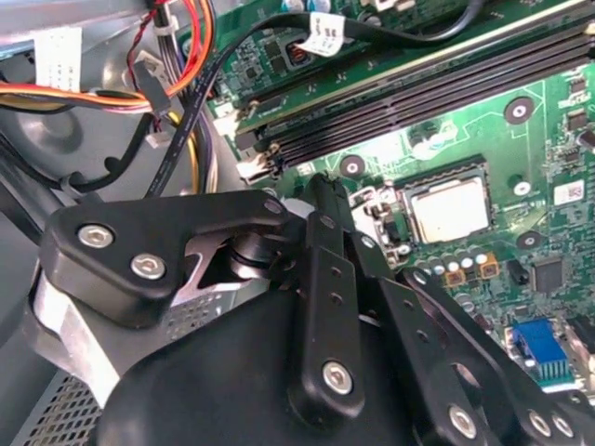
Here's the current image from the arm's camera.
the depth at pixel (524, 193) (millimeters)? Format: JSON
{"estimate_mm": 176}
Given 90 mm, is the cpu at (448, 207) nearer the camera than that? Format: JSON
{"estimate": false}
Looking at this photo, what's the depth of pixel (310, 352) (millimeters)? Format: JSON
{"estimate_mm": 65}
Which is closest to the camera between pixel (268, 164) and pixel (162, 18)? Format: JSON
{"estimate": "pixel (162, 18)"}
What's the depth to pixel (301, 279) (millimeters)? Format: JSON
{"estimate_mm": 91}
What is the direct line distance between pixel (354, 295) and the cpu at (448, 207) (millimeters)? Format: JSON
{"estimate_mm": 111}
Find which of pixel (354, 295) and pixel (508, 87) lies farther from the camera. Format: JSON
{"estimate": "pixel (508, 87)"}
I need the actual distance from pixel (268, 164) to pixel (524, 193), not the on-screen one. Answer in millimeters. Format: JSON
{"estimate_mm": 124}
